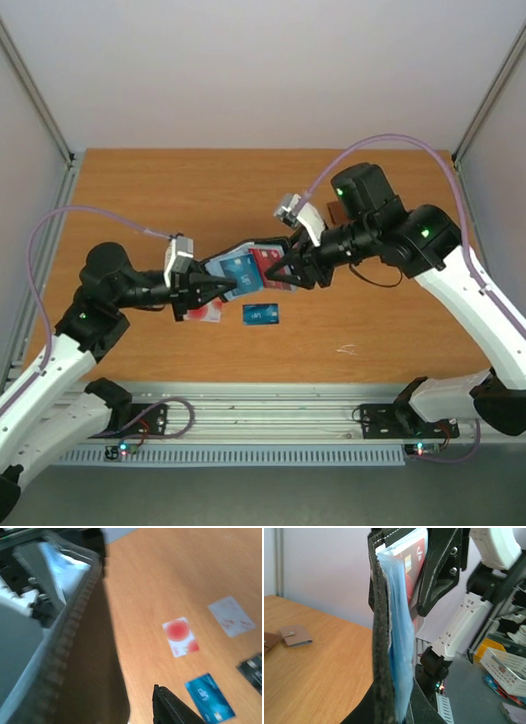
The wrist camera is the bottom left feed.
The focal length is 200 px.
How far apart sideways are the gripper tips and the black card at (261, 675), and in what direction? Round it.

Right by 27 cm

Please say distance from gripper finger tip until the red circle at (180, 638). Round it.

Approx. 38 cm

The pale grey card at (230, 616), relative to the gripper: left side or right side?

Right

